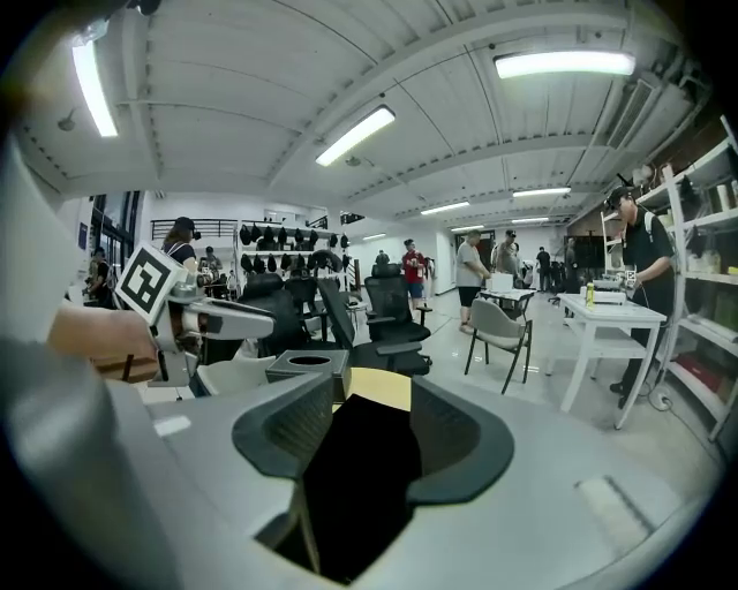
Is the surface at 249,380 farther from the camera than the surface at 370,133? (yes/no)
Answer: no
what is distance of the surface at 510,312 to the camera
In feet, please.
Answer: 6.6 ft
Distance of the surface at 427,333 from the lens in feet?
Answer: 5.0 ft
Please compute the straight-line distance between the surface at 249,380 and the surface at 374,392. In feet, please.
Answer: 2.2 ft
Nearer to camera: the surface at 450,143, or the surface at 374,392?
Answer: the surface at 374,392
